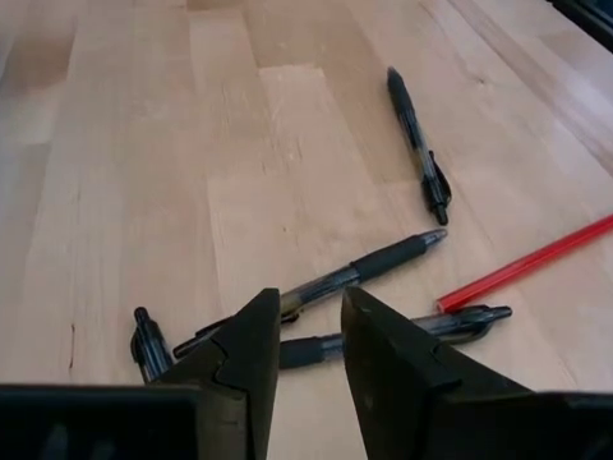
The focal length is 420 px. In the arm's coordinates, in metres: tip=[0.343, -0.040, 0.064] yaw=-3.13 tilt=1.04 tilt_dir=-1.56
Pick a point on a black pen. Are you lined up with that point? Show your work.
Black pen: at (462, 326)
Spot straight below the gripper: (301, 395)
Gap right in the image ≈ 0.070 m
Gap up in the image ≈ 0.026 m
Image right, in the arm's axes = (cos(yaw), sin(yaw)) = (cos(-3.13), sin(-3.13)) = (-1.000, -0.012)
Image up, in the arm's axes = (-sin(yaw), cos(yaw)) = (0.012, -1.000)
Move = gap right × image right + gap up × image up = 0.070 × (-1.000, -0.012) + 0.026 × (0.012, -1.000) = (-0.070, -0.027) m
New position = tip + move = (0.343, -0.040) + (-0.070, -0.027) = (0.273, -0.067) m
Distance to move = √((-0.070)² + (-0.027)²) = 0.075 m
Lined up (within 0.02 m)? 0.075 ≥ 0.02, so no
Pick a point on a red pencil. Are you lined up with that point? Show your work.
Red pencil: at (516, 268)
Spot straight below the gripper: (301, 395)
Gap right in the image ≈ 0.107 m
Gap up in the image ≈ 0.059 m
Image right, in the arm's axes = (cos(yaw), sin(yaw)) = (cos(-3.13), sin(-3.13)) = (-1.000, -0.012)
Image up, in the arm's axes = (-sin(yaw), cos(yaw)) = (0.012, -1.000)
Move = gap right × image right + gap up × image up = 0.107 × (-1.000, -0.012) + 0.059 × (0.012, -1.000) = (-0.106, -0.060) m
New position = tip + move = (0.343, -0.040) + (-0.106, -0.060) = (0.237, -0.100) m
Distance to move = √((-0.106)² + (-0.060)²) = 0.122 m
Lined up (within 0.02 m)? 0.122 ≥ 0.02, so no
